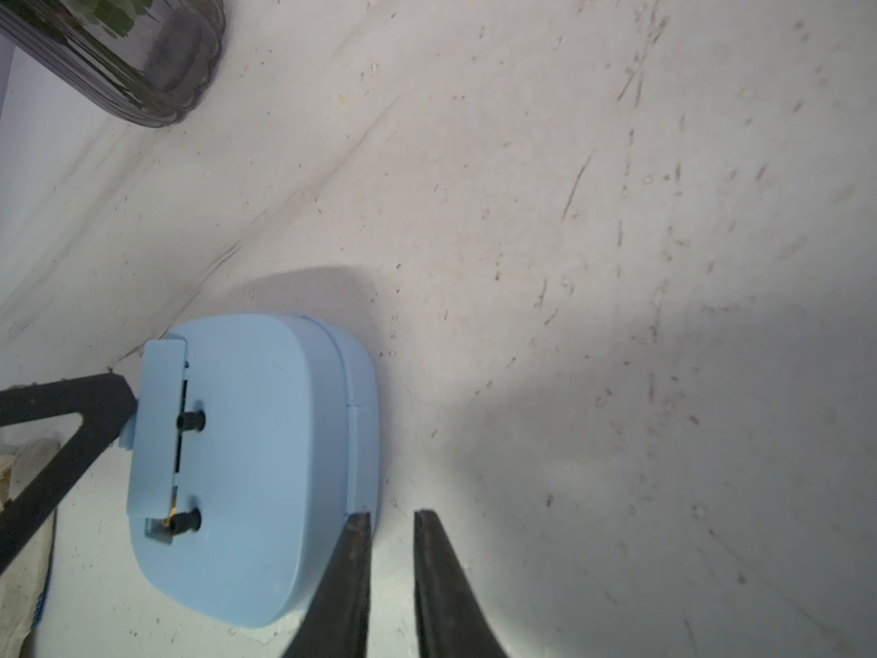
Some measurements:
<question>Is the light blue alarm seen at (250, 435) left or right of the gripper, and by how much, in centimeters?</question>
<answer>4.3 cm left</answer>
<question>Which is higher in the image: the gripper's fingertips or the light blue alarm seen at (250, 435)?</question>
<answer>the light blue alarm seen at (250, 435)</answer>
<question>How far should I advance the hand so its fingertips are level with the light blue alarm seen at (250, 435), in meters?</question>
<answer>0.024 m</answer>
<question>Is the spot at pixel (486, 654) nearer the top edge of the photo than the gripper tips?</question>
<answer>no</answer>
